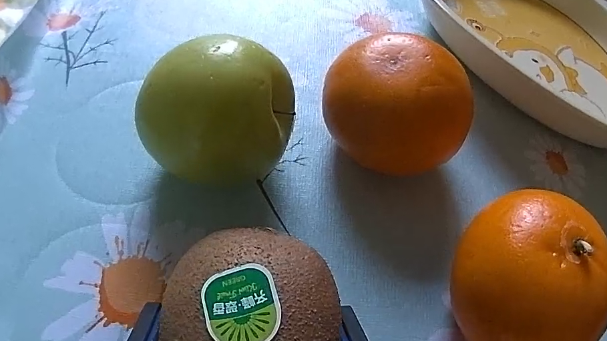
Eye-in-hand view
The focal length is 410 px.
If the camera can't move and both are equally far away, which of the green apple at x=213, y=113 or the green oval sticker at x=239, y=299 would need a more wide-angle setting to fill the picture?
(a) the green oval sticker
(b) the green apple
(b)
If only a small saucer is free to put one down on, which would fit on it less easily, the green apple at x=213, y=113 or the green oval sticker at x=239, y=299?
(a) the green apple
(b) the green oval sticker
(a)
